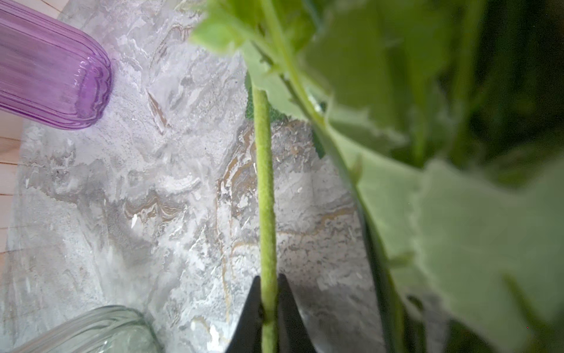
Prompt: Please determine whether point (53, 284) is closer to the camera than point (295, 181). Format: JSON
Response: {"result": false}

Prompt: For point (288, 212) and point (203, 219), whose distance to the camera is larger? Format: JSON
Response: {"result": "point (203, 219)"}

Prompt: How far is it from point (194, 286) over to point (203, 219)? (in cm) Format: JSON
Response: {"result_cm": 4.2}

